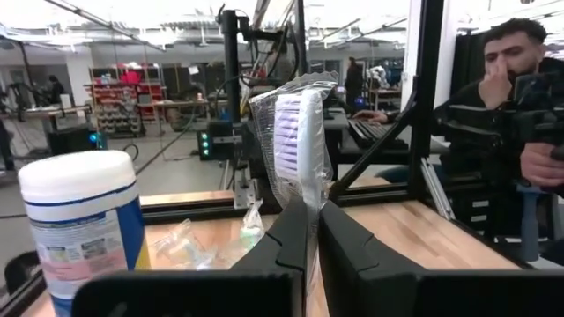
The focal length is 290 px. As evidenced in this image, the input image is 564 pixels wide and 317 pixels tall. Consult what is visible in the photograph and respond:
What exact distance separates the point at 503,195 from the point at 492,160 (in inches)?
3.87

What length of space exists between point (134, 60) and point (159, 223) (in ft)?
14.29

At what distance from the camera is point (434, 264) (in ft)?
1.60

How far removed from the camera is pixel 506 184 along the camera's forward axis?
2.343 ft

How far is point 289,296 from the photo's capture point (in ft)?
0.12

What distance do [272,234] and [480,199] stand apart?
862 millimetres

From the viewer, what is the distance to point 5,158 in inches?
110.37

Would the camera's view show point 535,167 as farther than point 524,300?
Yes

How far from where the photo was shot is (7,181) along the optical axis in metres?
2.93

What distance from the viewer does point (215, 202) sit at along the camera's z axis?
0.70m

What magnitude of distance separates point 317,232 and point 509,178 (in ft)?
2.69

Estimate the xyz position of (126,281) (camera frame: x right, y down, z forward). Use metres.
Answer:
(-0.019, 0.015, 0.035)

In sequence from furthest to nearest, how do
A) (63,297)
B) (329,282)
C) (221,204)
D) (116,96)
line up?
1. (116,96)
2. (221,204)
3. (63,297)
4. (329,282)

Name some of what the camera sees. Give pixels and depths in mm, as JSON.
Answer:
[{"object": "wrapped toothbrush", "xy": [298, 144], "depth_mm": 101}]

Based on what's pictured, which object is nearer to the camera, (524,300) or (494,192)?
(524,300)

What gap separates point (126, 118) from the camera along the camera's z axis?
426.5cm

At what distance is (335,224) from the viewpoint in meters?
0.08

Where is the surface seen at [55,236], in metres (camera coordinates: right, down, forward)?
(-0.230, 0.075, 0.284)
